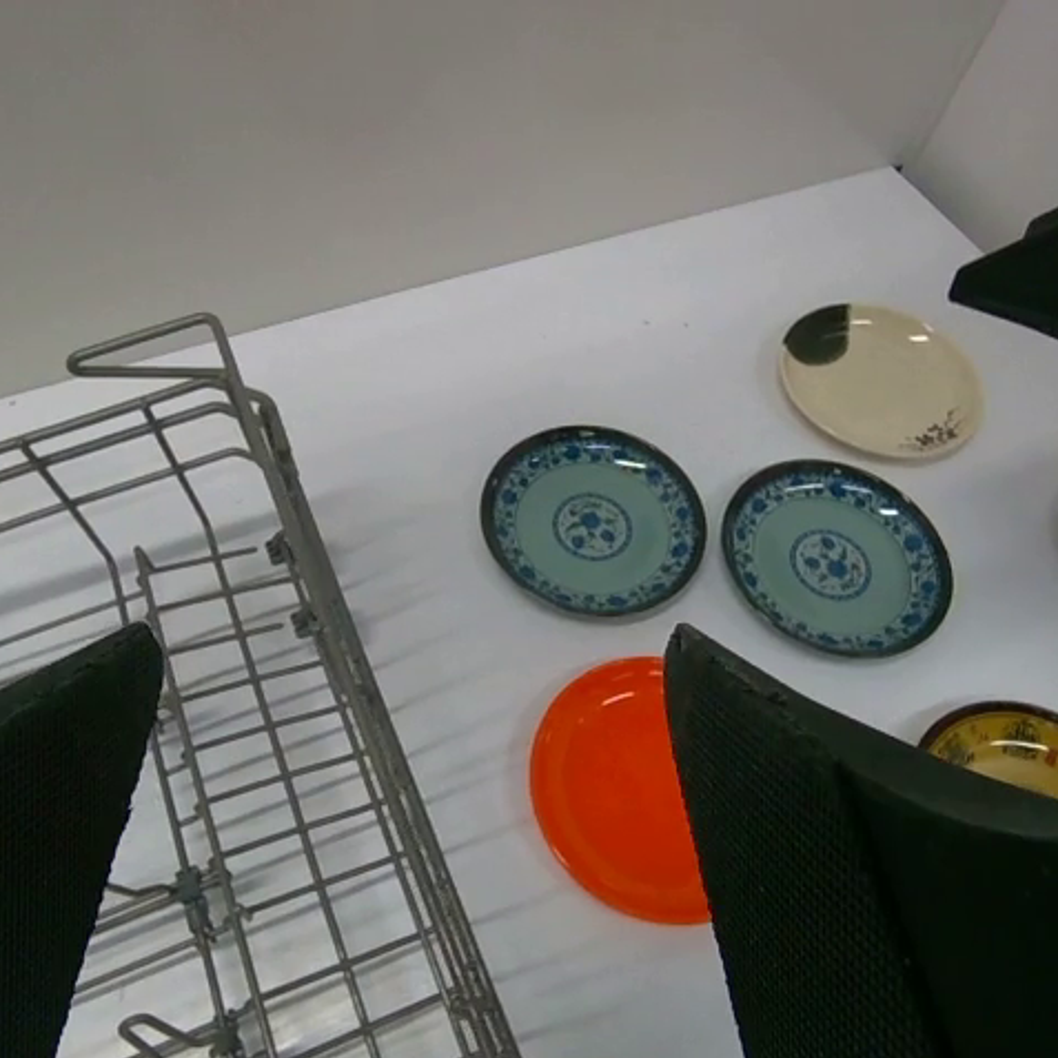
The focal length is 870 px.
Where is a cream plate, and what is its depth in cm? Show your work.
Pixel: (872, 375)
Opposite edges: (784, 339), (980, 423)
Size in the image = √((980 − 784)² + (423 − 339)²) = 213 px
Physical size ≈ 15.4 cm
Distance from the camera = focal length × physical size / size in the image = 870 × 15.4 / 213 = 62.9 cm
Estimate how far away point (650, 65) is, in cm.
61.5
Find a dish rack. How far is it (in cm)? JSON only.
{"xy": [280, 921], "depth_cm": 46.1}
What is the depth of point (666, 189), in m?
0.726
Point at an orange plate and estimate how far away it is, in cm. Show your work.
Pixel: (606, 797)
Opposite edges: (586, 672), (631, 912)
Size in the image = √((631 − 586)² + (912 − 672)²) = 244 px
Physical size ≈ 13.4 cm
Distance from the camera = focal length × physical size / size in the image = 870 × 13.4 / 244 = 47.8 cm
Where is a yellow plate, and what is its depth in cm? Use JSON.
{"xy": [1021, 744], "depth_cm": 51.4}
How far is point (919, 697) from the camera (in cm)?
53.5
